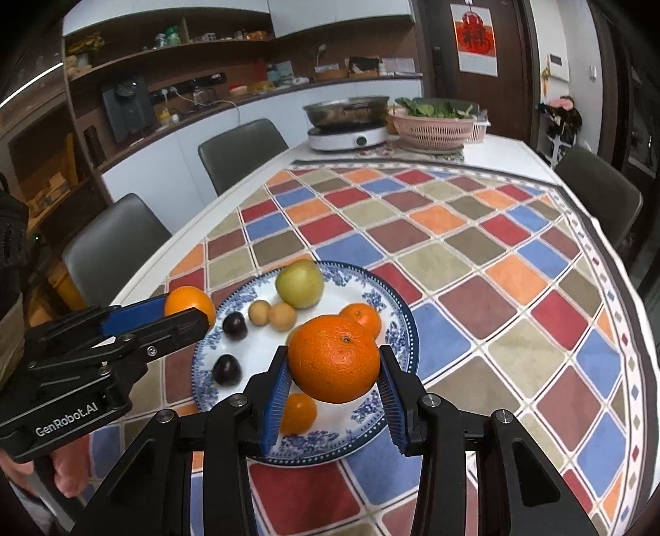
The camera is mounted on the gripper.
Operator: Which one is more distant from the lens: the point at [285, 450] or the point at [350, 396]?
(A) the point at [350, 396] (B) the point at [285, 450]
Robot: B
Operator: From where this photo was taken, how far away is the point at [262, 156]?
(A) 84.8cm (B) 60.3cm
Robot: A
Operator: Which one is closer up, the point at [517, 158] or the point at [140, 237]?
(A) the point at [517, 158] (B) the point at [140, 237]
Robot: A
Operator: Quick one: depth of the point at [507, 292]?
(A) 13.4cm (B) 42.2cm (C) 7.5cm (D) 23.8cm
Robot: D
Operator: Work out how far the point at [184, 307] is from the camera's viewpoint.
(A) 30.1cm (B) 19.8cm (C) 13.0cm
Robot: C
